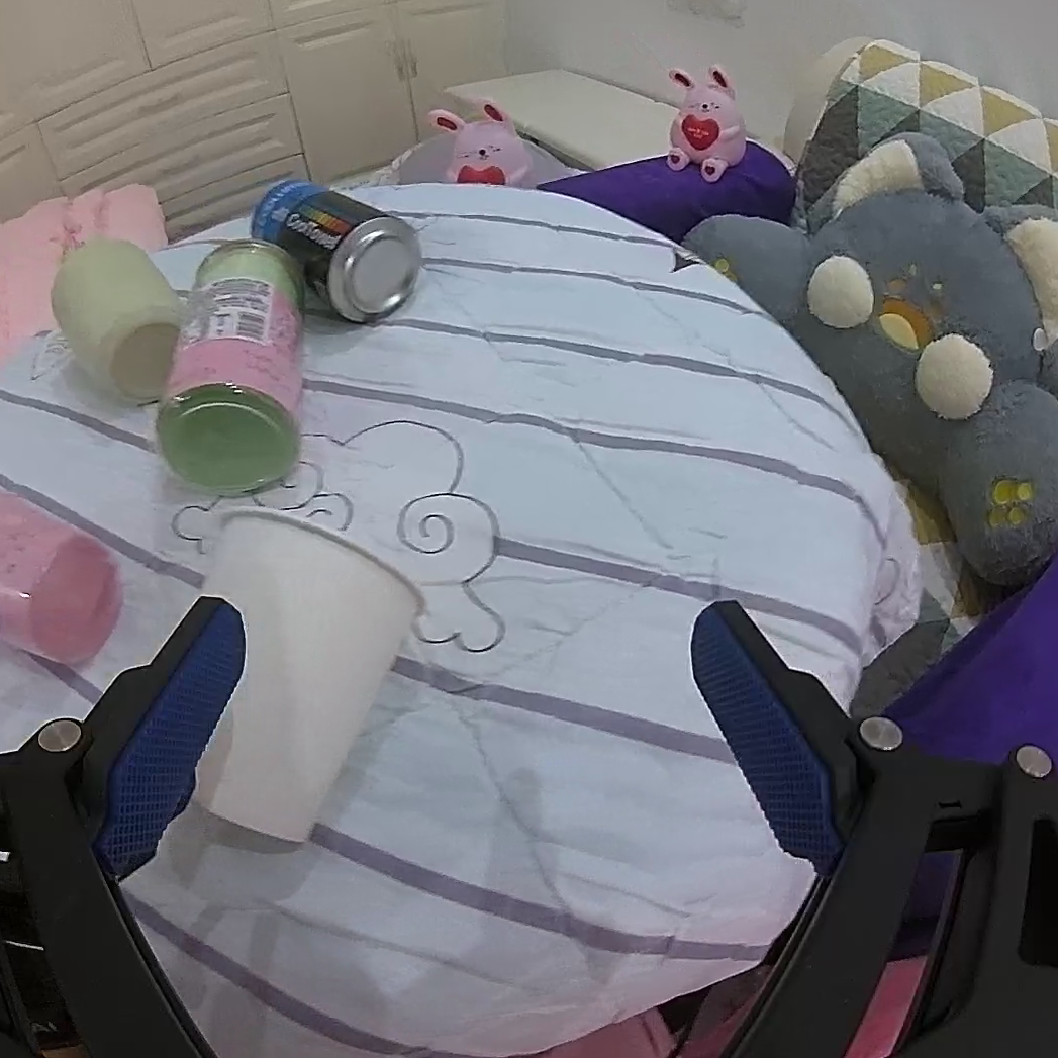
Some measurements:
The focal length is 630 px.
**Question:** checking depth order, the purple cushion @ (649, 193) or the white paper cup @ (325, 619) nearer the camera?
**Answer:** The white paper cup, by the look of it.

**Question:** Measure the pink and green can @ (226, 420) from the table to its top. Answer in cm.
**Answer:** It's 6.3 cm tall.

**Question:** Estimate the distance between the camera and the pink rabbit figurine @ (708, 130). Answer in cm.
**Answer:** Somewhere near 75.0 cm.

